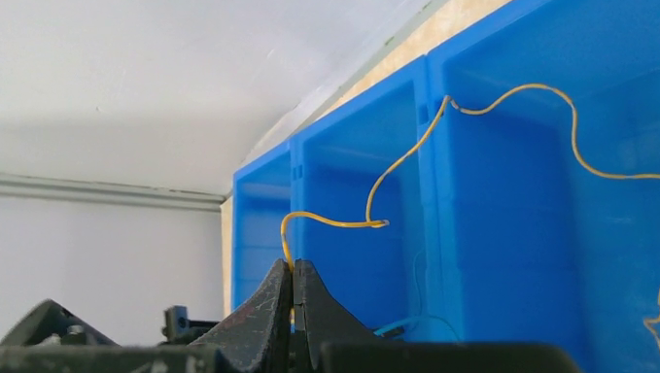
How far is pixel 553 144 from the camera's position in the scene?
27.9 cm

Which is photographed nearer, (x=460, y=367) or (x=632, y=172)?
(x=460, y=367)

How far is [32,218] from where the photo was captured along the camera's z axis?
2.303 feet

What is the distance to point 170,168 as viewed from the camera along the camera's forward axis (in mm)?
748

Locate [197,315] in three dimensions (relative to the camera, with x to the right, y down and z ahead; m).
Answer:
(-0.261, 0.253, 0.802)

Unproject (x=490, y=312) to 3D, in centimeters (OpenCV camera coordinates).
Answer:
(8.3, 6.6, 21.9)

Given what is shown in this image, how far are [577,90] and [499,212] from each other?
0.101 metres

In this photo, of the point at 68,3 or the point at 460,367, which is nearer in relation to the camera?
the point at 460,367

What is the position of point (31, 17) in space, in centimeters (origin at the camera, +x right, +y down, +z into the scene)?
(-29.2, -16.5, 40.0)

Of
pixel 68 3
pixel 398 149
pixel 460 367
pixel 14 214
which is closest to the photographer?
pixel 460 367

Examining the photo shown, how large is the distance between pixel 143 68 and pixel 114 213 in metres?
0.395

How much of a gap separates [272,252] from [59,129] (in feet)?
1.233

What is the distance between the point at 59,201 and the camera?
0.735 meters

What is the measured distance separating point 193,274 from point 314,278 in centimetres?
77.1

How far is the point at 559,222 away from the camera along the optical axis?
265 millimetres

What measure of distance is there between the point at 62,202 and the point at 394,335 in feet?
2.180

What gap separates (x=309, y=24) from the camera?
1.524ft

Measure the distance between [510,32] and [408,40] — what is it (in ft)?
0.757

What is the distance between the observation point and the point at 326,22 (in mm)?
465

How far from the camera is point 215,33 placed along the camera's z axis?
1.502 feet

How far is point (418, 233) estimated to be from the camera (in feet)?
1.271

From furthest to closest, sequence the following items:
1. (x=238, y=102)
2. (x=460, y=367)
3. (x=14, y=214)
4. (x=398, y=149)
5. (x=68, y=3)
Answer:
(x=14, y=214) > (x=238, y=102) > (x=68, y=3) > (x=398, y=149) > (x=460, y=367)

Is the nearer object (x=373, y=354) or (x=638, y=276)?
(x=373, y=354)
